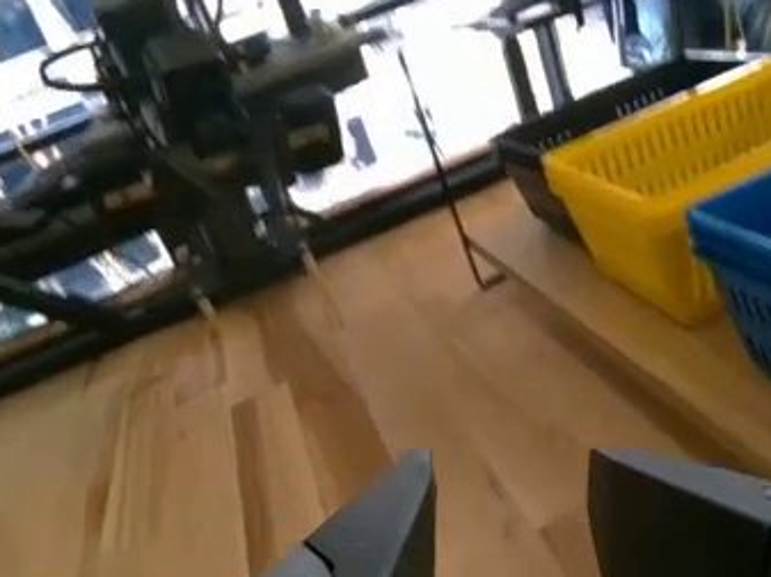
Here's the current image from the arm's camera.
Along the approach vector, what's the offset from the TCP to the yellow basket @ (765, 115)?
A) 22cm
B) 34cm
B)
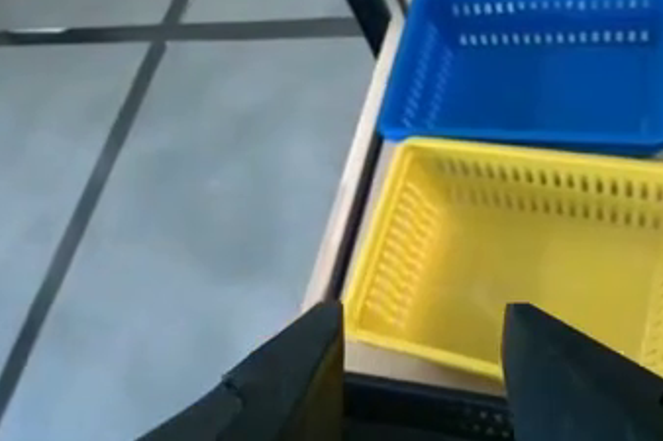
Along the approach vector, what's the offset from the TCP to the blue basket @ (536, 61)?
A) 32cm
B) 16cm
A)
